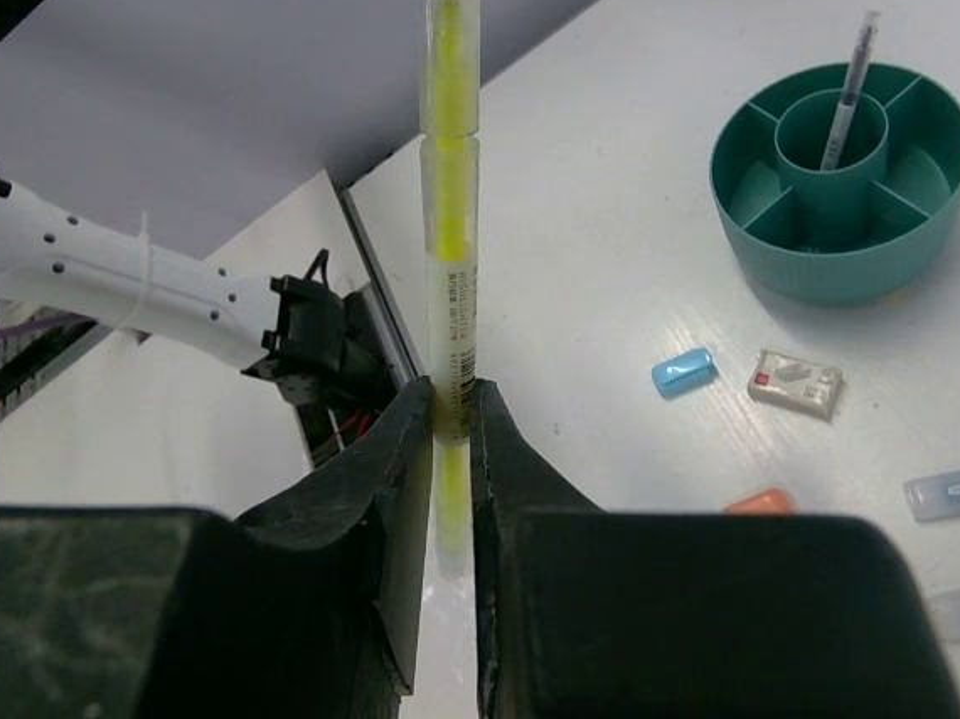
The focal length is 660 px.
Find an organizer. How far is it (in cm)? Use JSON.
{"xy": [836, 238], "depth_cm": 44.5}
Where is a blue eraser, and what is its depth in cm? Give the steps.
Pixel: (686, 372)
Opposite edges: (656, 384), (712, 361)
Size in the image = √((712 - 656)² + (384 - 361)²) = 61 px
Real size ≈ 4.3 cm
Distance = focal length × real size / size in the image = 660 × 4.3 / 61 = 46.5 cm
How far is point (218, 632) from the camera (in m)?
0.033
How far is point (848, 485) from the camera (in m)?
0.418
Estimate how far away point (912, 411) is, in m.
0.419
